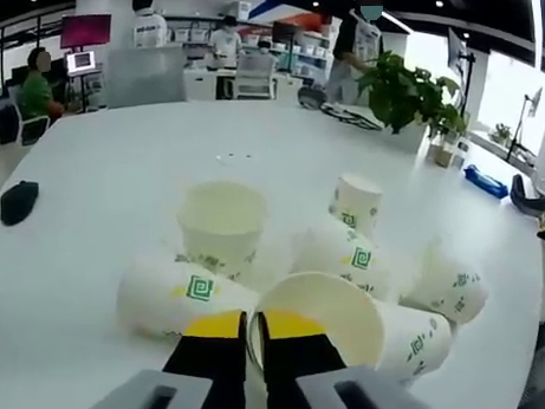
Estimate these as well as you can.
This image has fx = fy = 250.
The surface at (350,30) is at a depth of 128 cm.
In this image, the depth of the surface at (429,164) is roughly 65 cm.
By my estimate, the surface at (135,149) is 46 cm from the camera.
Looking through the camera, the surface at (380,290) is about 19 cm away.
Measured from the camera, the surface at (232,244) is 17 cm away.
The z-distance from the camera to the surface at (64,257) is 20 cm.
The distance between the lens and the surface at (367,261) is 20 cm.
